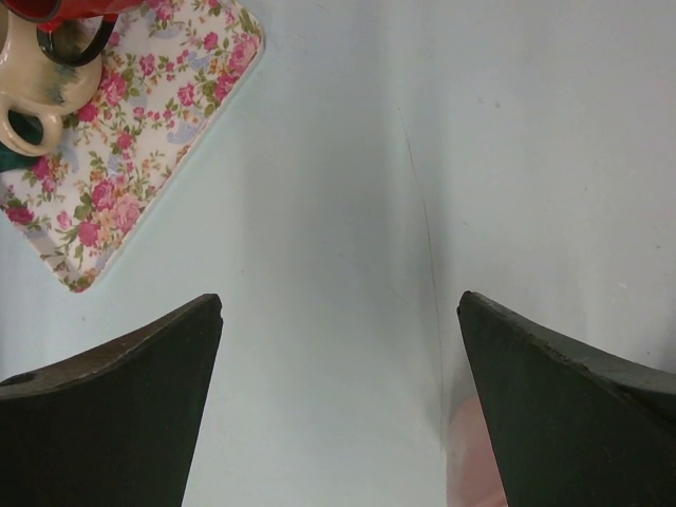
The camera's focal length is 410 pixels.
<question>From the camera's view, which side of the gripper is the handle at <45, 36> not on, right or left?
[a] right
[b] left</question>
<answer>a</answer>
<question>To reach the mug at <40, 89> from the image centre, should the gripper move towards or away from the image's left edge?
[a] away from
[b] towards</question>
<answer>b</answer>
